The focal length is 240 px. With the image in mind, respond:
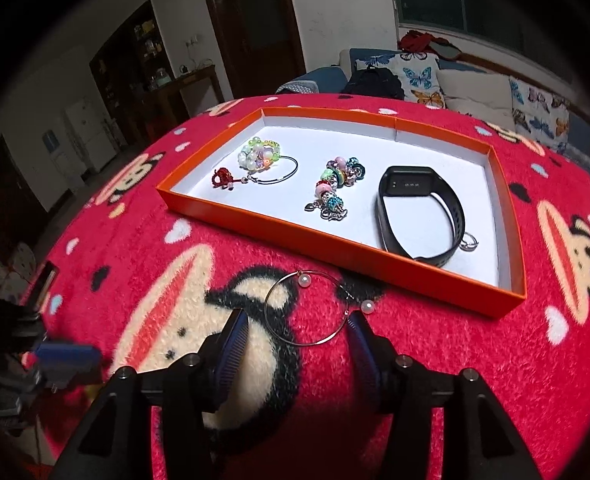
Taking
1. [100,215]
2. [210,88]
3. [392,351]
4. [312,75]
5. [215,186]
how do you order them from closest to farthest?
[392,351] < [215,186] < [100,215] < [312,75] < [210,88]

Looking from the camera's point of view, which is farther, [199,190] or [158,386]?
[199,190]

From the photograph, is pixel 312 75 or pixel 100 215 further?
pixel 312 75

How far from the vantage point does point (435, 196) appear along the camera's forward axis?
0.573 feet

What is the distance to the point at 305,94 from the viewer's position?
44.5 centimetres

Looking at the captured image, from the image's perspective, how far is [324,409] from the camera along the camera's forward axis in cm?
9.2

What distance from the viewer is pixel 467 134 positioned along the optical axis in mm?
249

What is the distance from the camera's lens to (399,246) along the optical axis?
5.04 inches

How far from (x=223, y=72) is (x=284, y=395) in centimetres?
271.8

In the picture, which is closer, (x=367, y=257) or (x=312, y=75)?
(x=367, y=257)

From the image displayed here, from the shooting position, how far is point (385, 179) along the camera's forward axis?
168mm

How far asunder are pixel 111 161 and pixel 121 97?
3.915ft

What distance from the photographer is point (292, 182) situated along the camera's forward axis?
21.2cm

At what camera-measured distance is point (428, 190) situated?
0.562 feet

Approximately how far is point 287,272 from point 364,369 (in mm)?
80

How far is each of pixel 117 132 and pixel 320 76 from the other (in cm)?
402.6

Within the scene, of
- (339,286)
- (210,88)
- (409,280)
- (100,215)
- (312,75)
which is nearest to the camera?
(409,280)

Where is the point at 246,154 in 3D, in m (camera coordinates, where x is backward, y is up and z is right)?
(-0.250, 0.096, -0.054)

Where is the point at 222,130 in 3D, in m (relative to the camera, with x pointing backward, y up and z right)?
(-0.367, 0.191, -0.125)

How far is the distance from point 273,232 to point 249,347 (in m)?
0.07

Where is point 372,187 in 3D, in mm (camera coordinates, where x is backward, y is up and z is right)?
(-192, 45, 66)

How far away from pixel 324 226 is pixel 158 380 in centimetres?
14.2

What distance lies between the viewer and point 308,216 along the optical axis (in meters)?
0.18
